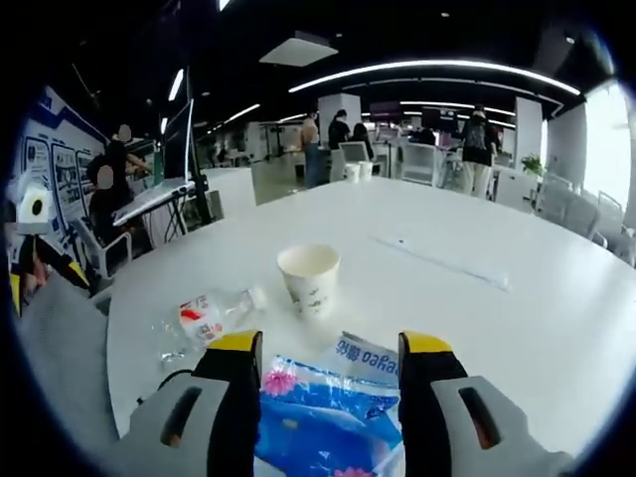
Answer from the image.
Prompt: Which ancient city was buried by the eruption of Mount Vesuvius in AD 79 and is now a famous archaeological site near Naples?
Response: The city was Pompeii.

Prompt: Tell me the width of the cup at pixel [308, 278] in the real world. A rough figure will do.
Response: approx. 0.06 meters

Prompt: Is the cup at pixel [308, 278] nearer to the camera than the tissue pack at pixel [328, 417], or the other way round?
Response: the tissue pack

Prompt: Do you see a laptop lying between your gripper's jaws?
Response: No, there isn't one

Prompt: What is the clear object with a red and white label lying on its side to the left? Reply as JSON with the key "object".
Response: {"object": "plastic bottle"}

Prompt: Measure how far the bottle at pixel [204, 318] and the item at pixel [442, 263] are from each other. A rough figure will do.
Response: approx. 0.39 meters

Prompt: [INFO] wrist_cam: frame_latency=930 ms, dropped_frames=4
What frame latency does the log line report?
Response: The log line reports a frame latency of 930 ms.

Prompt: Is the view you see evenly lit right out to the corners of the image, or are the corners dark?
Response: The corners are dark

